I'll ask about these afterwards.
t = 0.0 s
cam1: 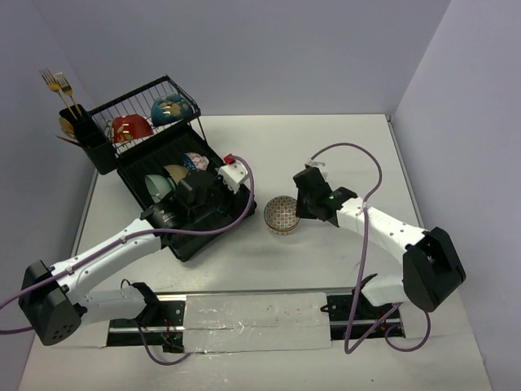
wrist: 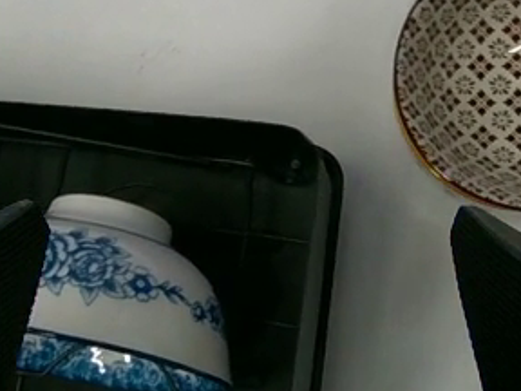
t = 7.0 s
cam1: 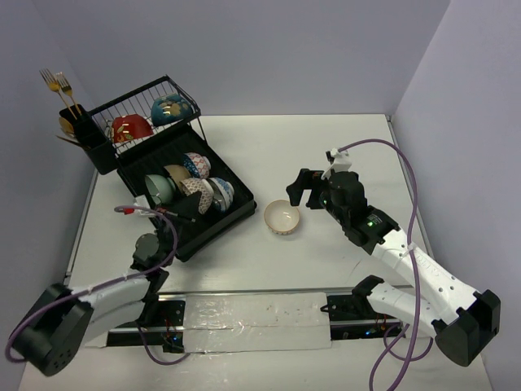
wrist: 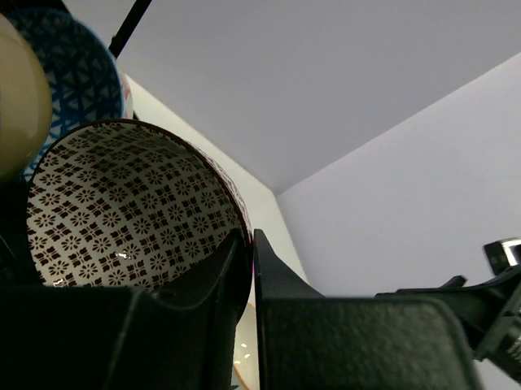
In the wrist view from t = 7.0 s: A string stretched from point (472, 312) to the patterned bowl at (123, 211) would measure 324 mm.
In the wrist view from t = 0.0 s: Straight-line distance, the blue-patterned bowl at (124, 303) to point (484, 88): 197 mm.
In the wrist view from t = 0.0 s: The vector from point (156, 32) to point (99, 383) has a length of 197 mm.
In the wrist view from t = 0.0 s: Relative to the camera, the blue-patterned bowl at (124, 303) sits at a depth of 222 mm.
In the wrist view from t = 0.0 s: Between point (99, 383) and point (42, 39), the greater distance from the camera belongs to point (42, 39).
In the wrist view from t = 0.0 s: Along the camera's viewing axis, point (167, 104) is 395 mm out.
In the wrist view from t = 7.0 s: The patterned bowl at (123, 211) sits 186 mm from the camera.
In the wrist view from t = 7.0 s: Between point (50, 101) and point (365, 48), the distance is 658 mm.
